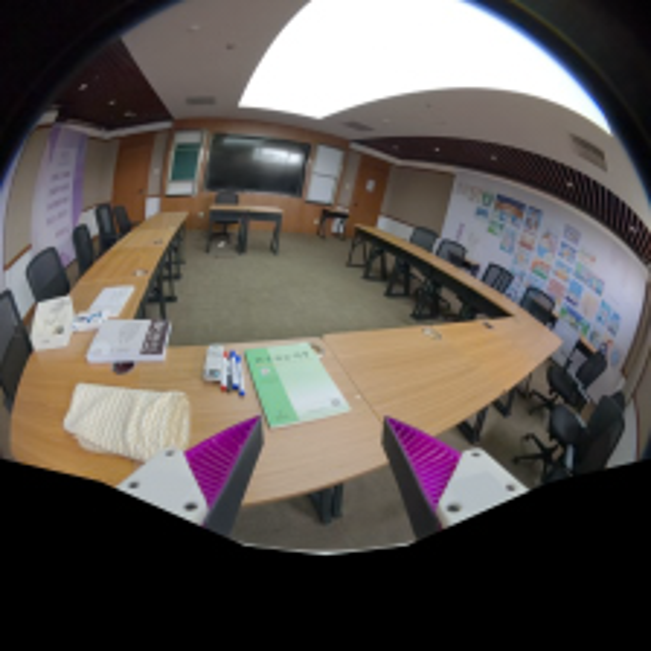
[request] Point to a screen. (Use "missing" if it's out of view.)
[reply] (257, 164)
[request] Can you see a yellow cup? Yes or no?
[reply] no
[request] Give a pixel on the curved wooden table, and its distance along the optical axis in metres. (Use "missing" if it's out of view.)
[reply] (408, 373), 0.80 m
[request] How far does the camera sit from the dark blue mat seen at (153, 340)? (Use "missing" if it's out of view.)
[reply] missing
[request] What distance is point (271, 143) from the camera at?
[reply] approx. 4.41 m
[request] Depth of the white box seen at (126, 341) from the viewer? (Use "missing" if it's out of view.)
[reply] approx. 0.58 m
[request] What's the depth of point (402, 283) in this frame?
[reply] approx. 4.03 m
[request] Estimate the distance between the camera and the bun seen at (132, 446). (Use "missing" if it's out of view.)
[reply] missing
